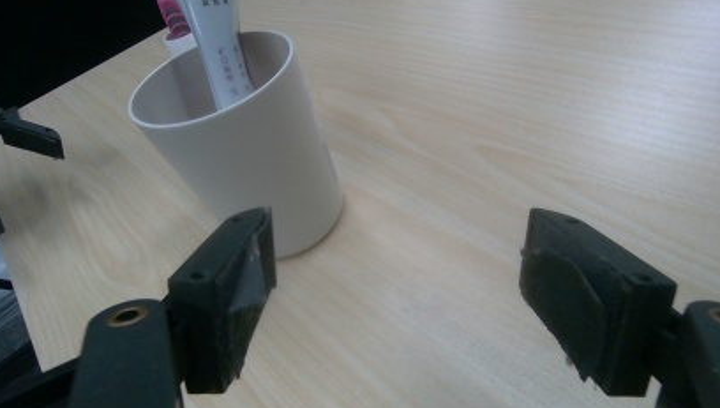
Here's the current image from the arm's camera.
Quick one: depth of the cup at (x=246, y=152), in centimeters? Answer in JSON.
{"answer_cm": 16}
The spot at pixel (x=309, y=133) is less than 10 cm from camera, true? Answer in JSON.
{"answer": false}
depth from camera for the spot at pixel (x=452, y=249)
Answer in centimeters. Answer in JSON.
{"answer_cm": 20}
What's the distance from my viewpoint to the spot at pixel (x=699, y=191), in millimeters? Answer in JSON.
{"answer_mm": 183}
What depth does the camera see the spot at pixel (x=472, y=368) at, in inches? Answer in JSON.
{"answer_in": 6}
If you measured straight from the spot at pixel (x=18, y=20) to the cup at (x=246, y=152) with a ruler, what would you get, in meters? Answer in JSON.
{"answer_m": 0.60}
